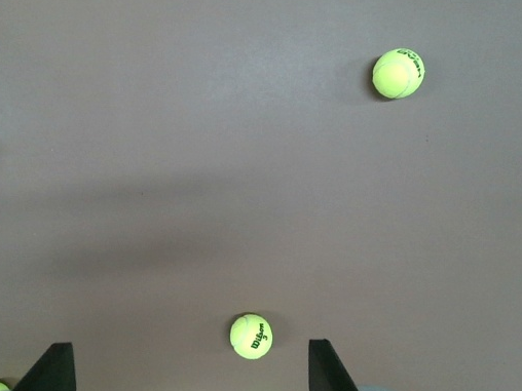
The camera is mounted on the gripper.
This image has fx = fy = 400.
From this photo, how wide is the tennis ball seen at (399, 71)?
about 6.5 centimetres
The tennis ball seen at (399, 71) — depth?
about 53.5 centimetres
